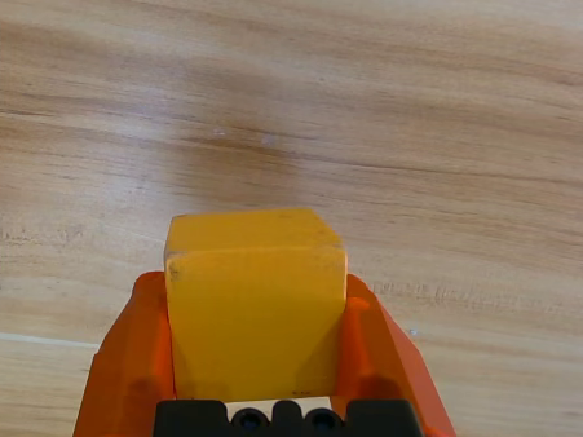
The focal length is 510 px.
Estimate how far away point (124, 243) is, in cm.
20.7
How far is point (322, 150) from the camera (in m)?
0.19
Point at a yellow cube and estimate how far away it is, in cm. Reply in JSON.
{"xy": [256, 279], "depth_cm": 11.3}
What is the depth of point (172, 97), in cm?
18.4
